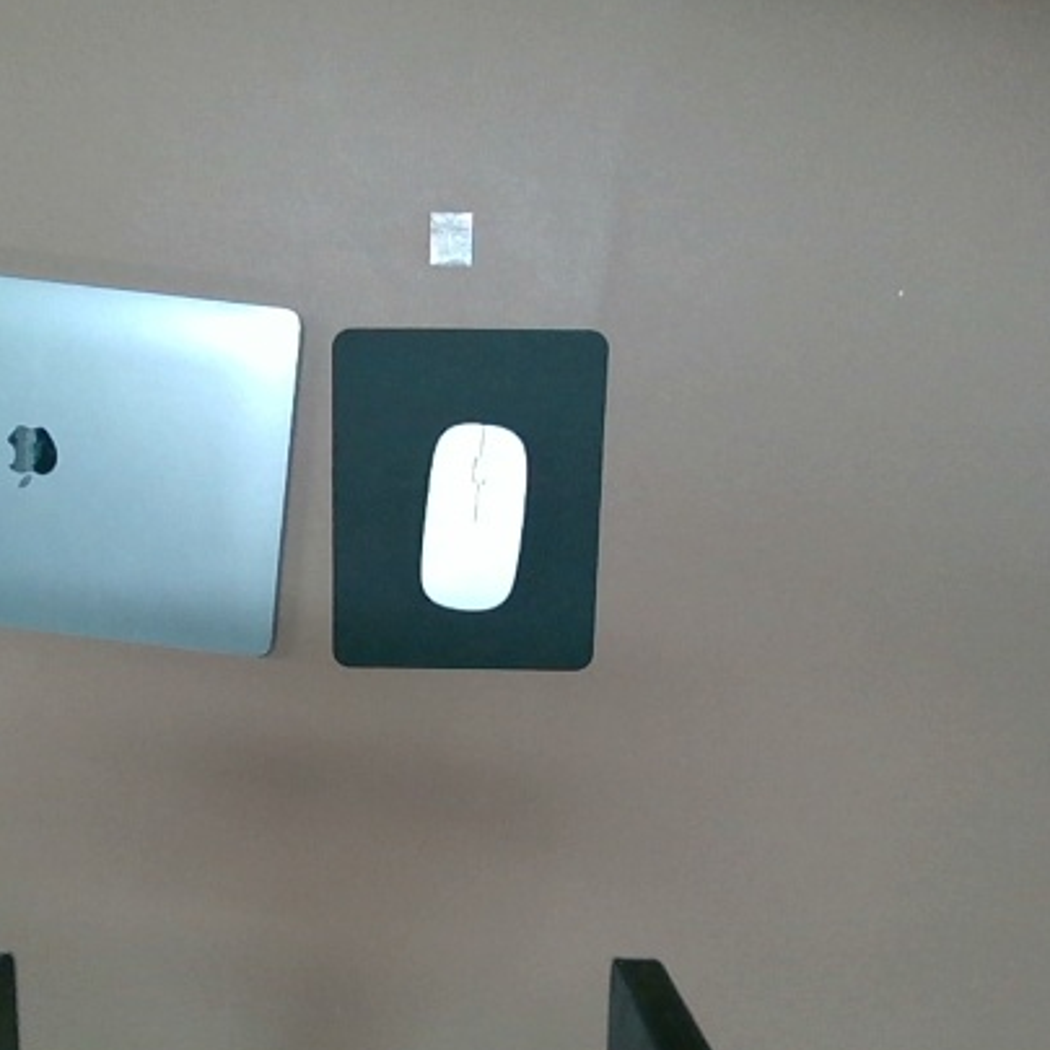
To pick up the white mouse, how wide is it across?
Options: 100 mm | 172 mm | 59 mm | 294 mm
59 mm
What is the true 3D distance from the closed silver laptop at (35, 449) to the white mouse at (475, 517)?
Options: 76 mm | 116 mm | 177 mm | 269 mm
269 mm
What is the maximum extent of the white mouse?
Options: 116 mm | 164 mm
116 mm
